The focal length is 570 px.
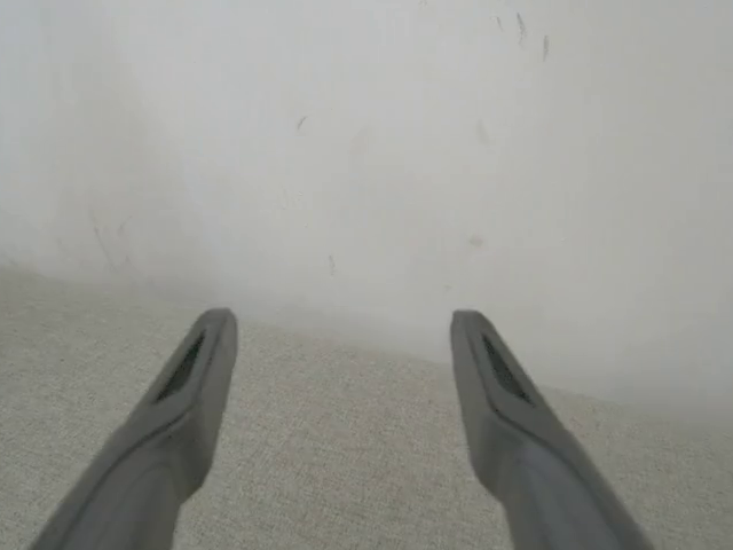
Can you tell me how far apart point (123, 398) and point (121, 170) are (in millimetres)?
289

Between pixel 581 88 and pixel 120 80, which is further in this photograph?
pixel 120 80

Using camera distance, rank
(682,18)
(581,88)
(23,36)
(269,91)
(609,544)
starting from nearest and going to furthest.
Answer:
(609,544)
(682,18)
(581,88)
(269,91)
(23,36)

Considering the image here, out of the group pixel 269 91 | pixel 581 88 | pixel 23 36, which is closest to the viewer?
pixel 581 88

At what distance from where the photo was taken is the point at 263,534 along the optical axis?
0.249 meters

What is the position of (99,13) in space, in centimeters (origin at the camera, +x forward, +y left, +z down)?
(45.9, 22.6, -22.1)

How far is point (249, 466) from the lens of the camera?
283 mm

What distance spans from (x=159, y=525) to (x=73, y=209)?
1.916ft

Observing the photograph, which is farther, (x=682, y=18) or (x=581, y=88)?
(x=581, y=88)

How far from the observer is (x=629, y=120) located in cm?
37.8

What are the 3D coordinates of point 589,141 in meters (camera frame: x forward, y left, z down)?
(0.393, -0.153, -0.092)

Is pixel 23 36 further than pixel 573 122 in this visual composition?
Yes

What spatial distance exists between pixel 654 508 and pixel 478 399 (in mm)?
248

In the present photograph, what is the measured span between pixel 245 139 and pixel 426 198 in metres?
0.162

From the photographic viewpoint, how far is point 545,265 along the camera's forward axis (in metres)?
0.447

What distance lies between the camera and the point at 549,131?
1.303 feet

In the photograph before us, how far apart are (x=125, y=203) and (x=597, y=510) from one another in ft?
1.834

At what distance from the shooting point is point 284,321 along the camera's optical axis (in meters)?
0.557

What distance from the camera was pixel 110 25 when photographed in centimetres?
46.1

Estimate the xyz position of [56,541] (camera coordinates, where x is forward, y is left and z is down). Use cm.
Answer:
(6.4, 3.6, 3.1)

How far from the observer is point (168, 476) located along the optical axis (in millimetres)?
79

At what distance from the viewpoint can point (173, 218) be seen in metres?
0.540

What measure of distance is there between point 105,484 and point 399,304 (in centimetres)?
43.9
